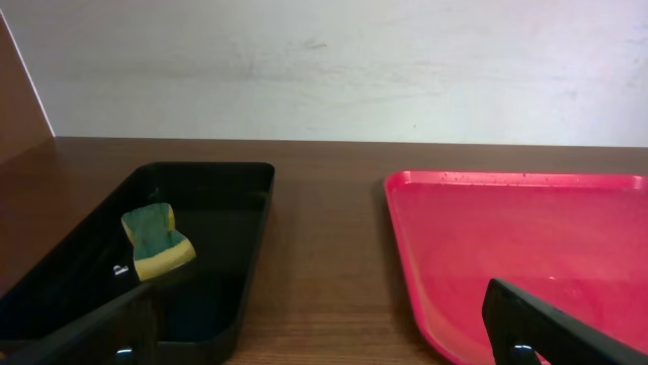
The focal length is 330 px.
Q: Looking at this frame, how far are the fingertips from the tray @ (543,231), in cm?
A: The tray @ (543,231) is 39.4 centimeters away.
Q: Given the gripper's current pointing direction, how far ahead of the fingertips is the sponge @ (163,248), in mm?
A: About 188 millimeters.
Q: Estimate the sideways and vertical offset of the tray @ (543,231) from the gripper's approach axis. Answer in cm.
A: Aligning the claw with the tray @ (543,231) in the tool frame takes 26.1 centimeters to the right and 15.1 centimeters down.
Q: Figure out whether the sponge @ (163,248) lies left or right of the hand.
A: Looks like left.
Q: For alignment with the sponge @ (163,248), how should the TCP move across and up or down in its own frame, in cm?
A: Move the gripper 15.7 centimeters to the left and 12.6 centimeters down.
